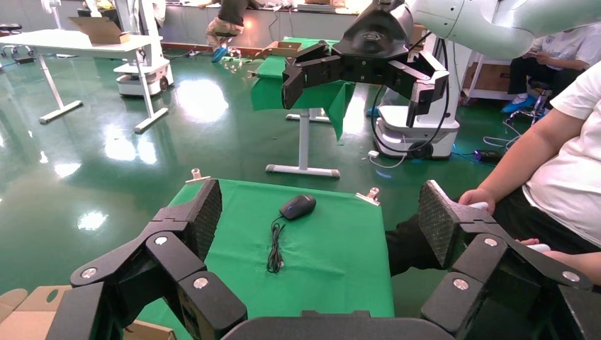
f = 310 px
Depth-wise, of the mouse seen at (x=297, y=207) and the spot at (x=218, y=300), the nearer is the spot at (x=218, y=300).
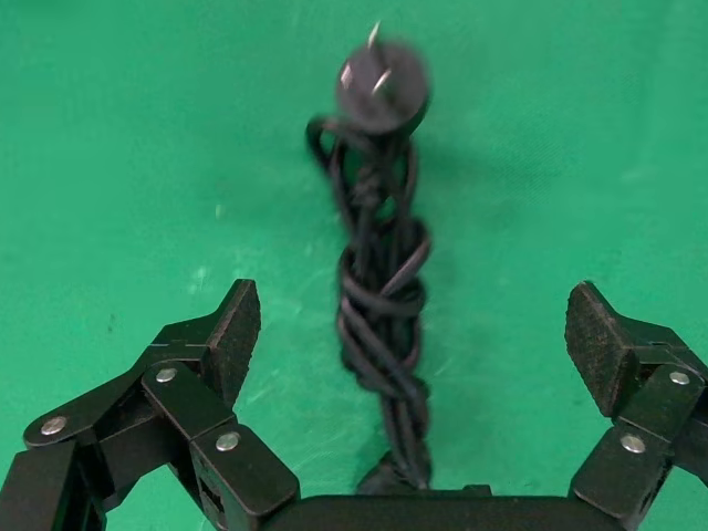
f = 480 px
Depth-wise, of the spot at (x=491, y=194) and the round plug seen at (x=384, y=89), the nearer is the round plug seen at (x=384, y=89).
